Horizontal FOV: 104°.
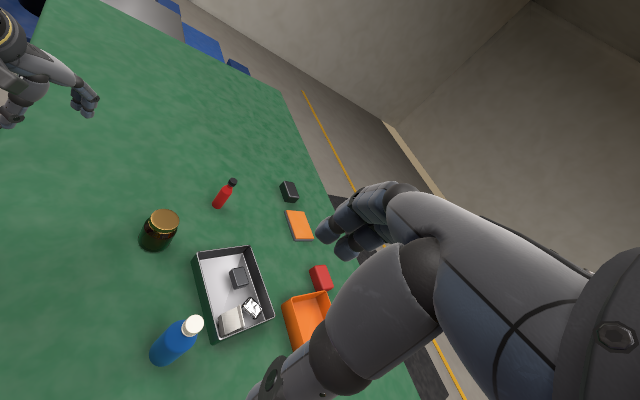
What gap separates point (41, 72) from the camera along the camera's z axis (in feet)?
1.067

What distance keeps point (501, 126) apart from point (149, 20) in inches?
282.77

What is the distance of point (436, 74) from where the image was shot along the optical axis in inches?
272.08

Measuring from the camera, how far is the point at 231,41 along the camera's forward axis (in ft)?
12.906

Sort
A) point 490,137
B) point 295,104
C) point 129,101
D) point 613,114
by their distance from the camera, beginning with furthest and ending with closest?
point 490,137 → point 613,114 → point 295,104 → point 129,101

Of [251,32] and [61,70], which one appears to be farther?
[251,32]

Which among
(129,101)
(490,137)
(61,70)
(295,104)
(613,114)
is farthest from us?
(490,137)

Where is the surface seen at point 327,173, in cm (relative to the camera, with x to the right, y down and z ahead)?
(10.0, -35.2, 333.7)

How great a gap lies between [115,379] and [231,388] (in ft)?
0.728

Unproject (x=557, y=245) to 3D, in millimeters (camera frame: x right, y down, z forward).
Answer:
(4937, 946, 5220)

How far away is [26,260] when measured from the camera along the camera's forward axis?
473 millimetres

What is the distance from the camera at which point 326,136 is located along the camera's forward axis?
4051mm

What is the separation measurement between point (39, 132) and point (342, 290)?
903mm

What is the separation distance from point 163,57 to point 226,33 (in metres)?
3.599

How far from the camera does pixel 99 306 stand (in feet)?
1.639

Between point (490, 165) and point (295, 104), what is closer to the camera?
point (295, 104)

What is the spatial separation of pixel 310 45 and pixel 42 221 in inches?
216.55

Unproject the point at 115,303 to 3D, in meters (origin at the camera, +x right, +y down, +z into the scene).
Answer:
(-0.421, 0.213, 0.518)

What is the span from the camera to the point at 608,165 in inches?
190.54

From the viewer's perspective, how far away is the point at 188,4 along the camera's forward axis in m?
3.736

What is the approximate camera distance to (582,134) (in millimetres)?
5135

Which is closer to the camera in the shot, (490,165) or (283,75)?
(283,75)

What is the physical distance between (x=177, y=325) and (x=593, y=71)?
799.5 cm
